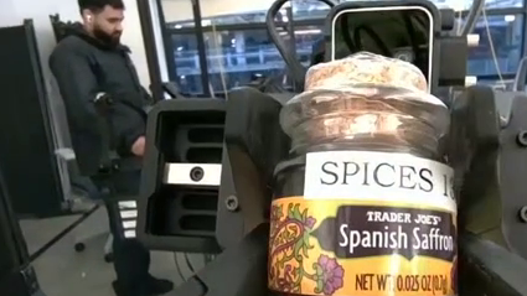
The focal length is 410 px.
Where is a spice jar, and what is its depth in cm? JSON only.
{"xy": [363, 260], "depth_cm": 7.4}
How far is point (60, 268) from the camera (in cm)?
282.7
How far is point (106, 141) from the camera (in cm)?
161.6
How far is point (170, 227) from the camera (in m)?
0.16
